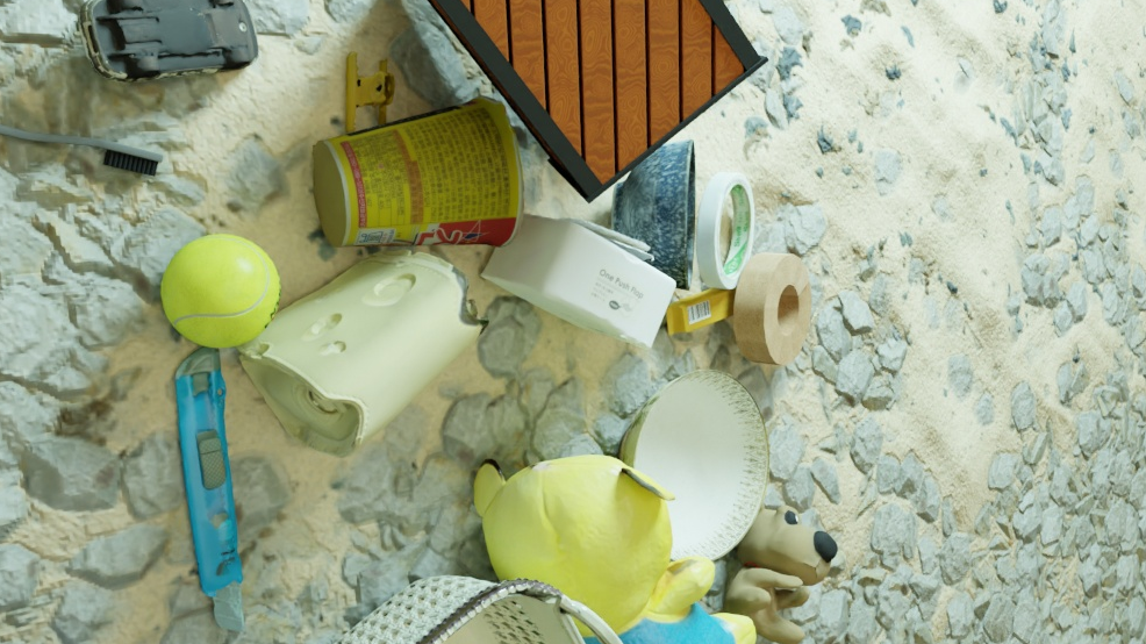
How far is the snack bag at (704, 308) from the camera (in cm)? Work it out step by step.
Edge pixels: (665, 322), (733, 299)
Real size ≈ 5.9 cm
Size in the image = √((733 - 665)² + (322 - 299)²) = 72 px
Focal length ≈ 1070 px
Depth = focal length × real size / size in the image = 1070 × 5.9 / 72 = 87.7 cm
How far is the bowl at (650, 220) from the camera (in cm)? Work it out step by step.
Edge pixels: (682, 141), (682, 289)
Real size ≈ 11.2 cm
Size in the image = 289 - 141 = 148 px
Depth = focal length × real size / size in the image = 1070 × 11.2 / 148 = 81.0 cm
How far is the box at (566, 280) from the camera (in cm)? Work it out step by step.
Edge pixels: (494, 249), (663, 321)
Real size ≈ 12.9 cm
Size in the image = √((663 - 494)² + (321 - 249)²) = 184 px
Depth = focal length × real size / size in the image = 1070 × 12.9 / 184 = 75.0 cm
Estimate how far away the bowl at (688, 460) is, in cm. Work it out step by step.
Edge pixels: (695, 370), (695, 556)
Real size ≈ 14.4 cm
Size in the image = 556 - 370 = 186 px
Depth = focal length × real size / size in the image = 1070 × 14.4 / 186 = 82.8 cm
